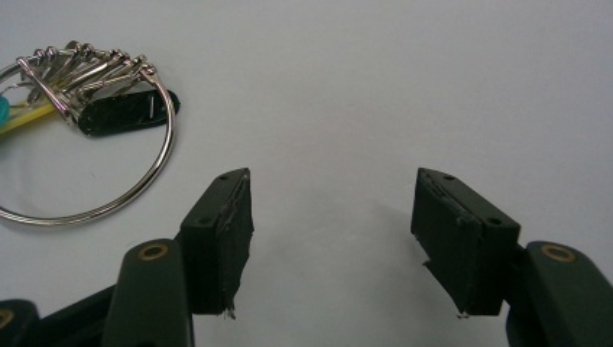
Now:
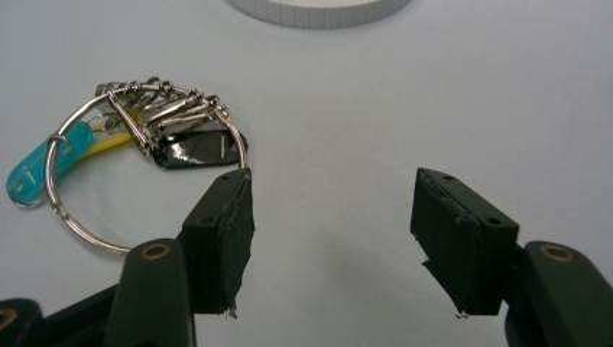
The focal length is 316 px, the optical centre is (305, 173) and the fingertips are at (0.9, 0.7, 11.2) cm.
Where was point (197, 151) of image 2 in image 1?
[125, 115]
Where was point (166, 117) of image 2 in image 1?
[88, 82]
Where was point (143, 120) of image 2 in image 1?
[61, 86]
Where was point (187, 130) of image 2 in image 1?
[114, 96]
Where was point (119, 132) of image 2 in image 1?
[41, 104]
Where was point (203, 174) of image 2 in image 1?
[132, 138]
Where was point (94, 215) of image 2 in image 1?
[15, 191]
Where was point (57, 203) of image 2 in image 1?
out of view
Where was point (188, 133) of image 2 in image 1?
[115, 98]
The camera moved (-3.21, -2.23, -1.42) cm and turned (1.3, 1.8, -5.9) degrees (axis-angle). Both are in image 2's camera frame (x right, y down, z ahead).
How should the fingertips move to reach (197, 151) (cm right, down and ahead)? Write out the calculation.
In image 1: (125, 115)
Lens distortion: small
With the camera's turn undone = (125, 115) rotated by (-1.3, -1.8, 5.9) degrees = (119, 102)
Parallax in x = 119 - 197 = -78 px
Pixels from centre = 119 - 305 = -186 px
Depth = (focal length * move right - pixels from centre * move ahead) / parallax = (316 * (-3.21) - (-186) * (-1.42)) / (-78) = (-1014.36 - 264.12) / (-78) = -1278.48 / (-78) = 16.4 cm
Right of the camera = (x - centre x) * depth / focal length = (197 - 305) * 16.4 / 316 = -5.6 cm
Down from the camera = (y - centre y) * depth / focal length = (151 - 173) * 16.4 / 316 = -1.1 cm
From the fingertips = (right, down, depth) - fingertips = (-5.6, -1.1, 16.4) - (0.9, 0.7, 11.2) = (-6.5, -1.8, 5.2) cm
Between the fingers? no
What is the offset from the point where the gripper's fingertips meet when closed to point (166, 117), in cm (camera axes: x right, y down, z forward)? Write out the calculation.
In image 1: (88, 82)
Lens distortion: small
With the camera's turn undone = (88, 82) rotated by (-1.3, -1.8, 5.9) degrees = (85, 65)
Parallax in x = 85 - 166 = -81 px
Pixels from centre = 85 - 305 = -220 px
Depth = (focal length * move right - pixels from centre * move ahead) / parallax = (316 * (-3.21) - (-220) * (-1.42)) / (-81) = (-1014.36 - 312.4) / (-81) = -1326.76 / (-81) = 16.4 cm
Right of the camera = (x - centre x) * depth / focal length = (166 - 305) * 16.4 / 316 = -7.2 cm
Down from the camera = (y - centre y) * depth / focal length = (117 - 173) * 16.4 / 316 = -2.9 cm
From the fingertips = (right, down, depth) - fingertips = (-7.2, -2.9, 16.4) - (0.9, 0.7, 11.2) = (-8.1, -3.6, 5.2) cm
Between the fingers? no
